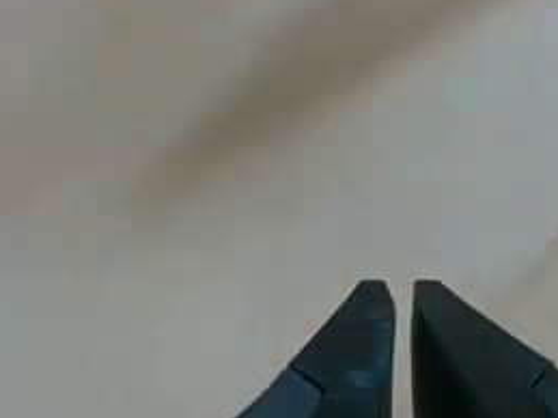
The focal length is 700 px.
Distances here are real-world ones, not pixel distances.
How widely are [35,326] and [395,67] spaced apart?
0.307 feet

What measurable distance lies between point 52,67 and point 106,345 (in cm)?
5.9

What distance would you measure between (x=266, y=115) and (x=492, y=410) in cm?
9.4

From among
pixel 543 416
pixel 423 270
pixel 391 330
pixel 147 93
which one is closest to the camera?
pixel 543 416

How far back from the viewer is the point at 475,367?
0.073 m

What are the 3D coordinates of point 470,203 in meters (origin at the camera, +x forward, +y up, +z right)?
(0.161, 0.001, 0.045)

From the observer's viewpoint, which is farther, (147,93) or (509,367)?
(147,93)

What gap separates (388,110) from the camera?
0.152 metres

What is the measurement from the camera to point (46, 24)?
136 mm

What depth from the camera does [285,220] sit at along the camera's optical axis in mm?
154

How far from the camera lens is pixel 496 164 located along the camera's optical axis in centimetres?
16.0

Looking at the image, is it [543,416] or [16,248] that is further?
[16,248]

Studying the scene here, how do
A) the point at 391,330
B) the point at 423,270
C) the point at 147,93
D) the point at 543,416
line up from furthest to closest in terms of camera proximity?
the point at 423,270 → the point at 147,93 → the point at 391,330 → the point at 543,416

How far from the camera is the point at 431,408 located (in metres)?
0.085

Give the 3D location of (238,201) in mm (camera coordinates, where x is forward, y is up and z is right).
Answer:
(151, 2, -8)

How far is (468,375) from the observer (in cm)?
7.1

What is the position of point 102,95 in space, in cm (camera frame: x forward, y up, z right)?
(14.1, 2.2, -3.5)

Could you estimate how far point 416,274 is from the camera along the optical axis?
6.42 inches

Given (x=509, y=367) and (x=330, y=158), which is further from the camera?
(x=330, y=158)

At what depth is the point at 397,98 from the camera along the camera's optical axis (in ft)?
0.498

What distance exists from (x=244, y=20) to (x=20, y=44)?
1.69 inches

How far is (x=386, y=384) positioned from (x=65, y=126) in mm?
95

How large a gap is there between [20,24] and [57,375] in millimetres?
73
